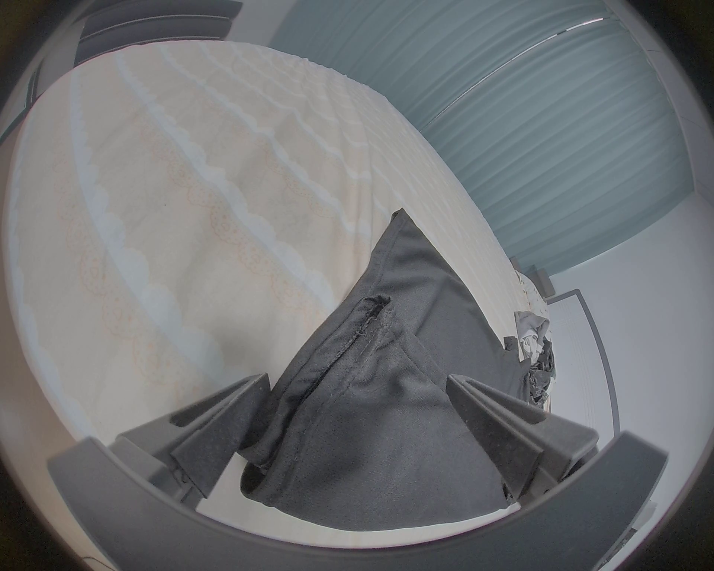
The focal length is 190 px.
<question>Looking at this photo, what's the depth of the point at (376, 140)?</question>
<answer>13.0 inches</answer>
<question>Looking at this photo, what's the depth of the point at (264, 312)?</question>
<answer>4.0 inches</answer>
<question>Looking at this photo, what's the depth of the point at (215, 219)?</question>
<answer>3.9 inches</answer>
